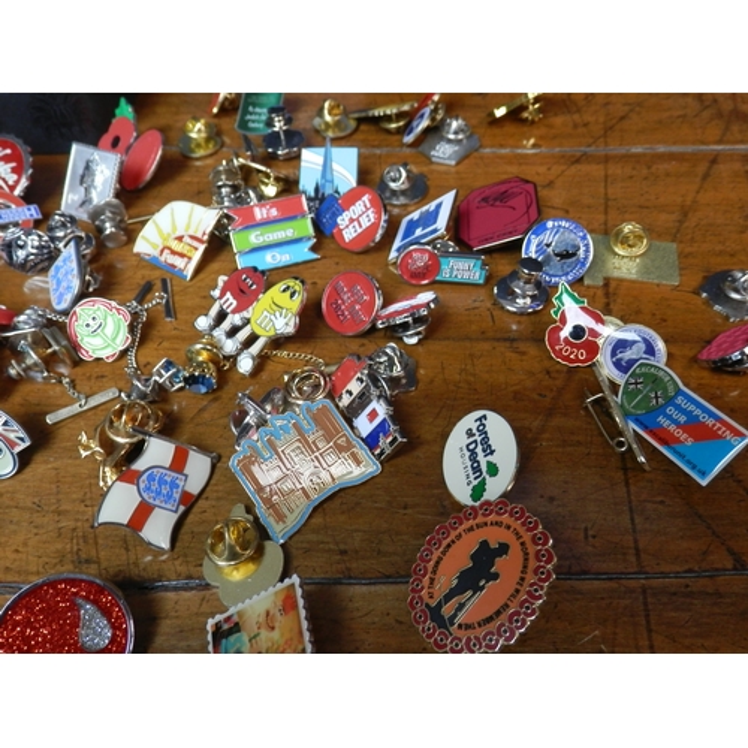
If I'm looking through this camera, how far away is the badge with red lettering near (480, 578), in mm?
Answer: 246
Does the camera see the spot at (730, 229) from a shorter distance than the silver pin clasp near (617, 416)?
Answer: No.
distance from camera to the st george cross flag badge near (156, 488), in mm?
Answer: 265
